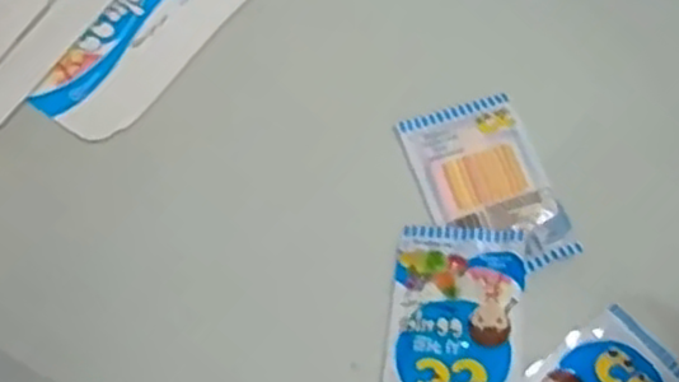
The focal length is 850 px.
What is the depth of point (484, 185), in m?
0.444
